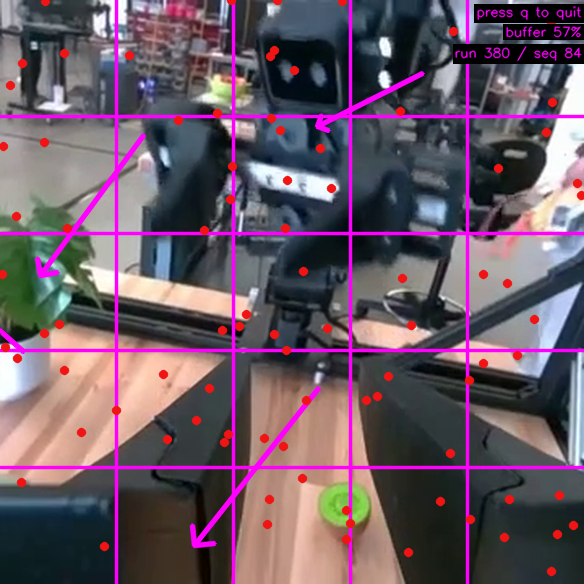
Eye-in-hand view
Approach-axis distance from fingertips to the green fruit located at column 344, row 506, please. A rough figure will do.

29 centimetres

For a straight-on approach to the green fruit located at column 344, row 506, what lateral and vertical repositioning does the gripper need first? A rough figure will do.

Right 7 centimetres, down 29 centimetres

